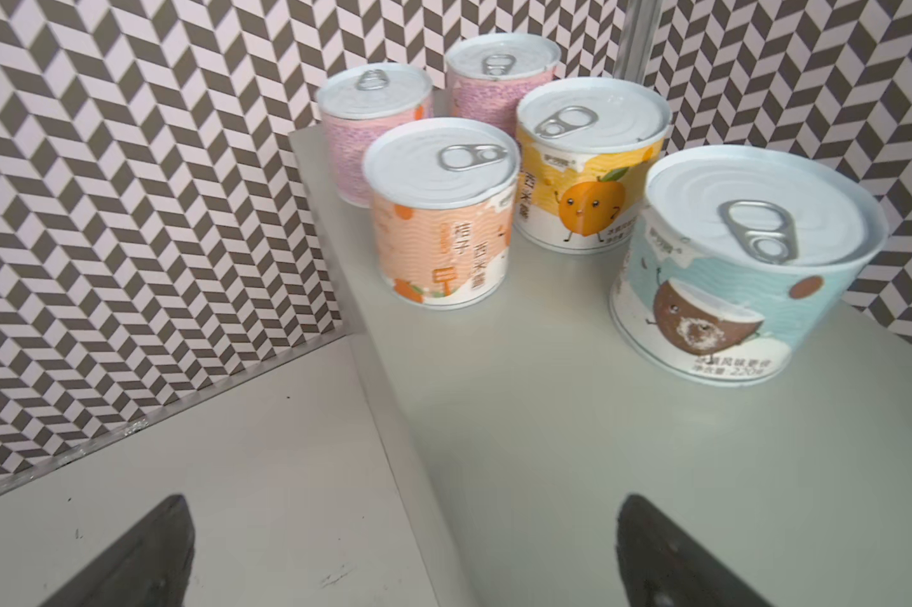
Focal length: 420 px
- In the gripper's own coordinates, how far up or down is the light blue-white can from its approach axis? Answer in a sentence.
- Relative to where the jaws point in the wrist view, the light blue-white can is 3 cm up.
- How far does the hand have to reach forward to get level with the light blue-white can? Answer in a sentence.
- Measured along the approach axis, the fingertips are short of the light blue-white can by 8 cm.
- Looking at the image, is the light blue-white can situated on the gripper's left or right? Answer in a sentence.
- Relative to my fingers, the light blue-white can is on my right.
